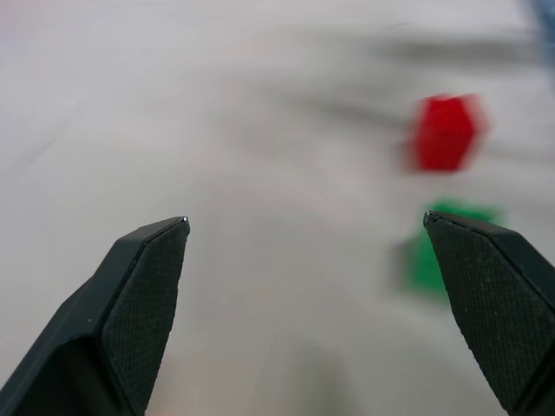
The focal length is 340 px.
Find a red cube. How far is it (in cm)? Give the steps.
Position in the image: (449, 127)
Edges: (449, 97), (449, 171)
Size in pixels = 171 - 97 = 74 px
Actual size: about 4.6 cm
Depth = focal length * actual size / size in pixels = 340 * 4.6 / 74 = 21.1 cm
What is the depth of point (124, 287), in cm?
6.3
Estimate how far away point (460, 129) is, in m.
0.199
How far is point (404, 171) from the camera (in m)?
0.223
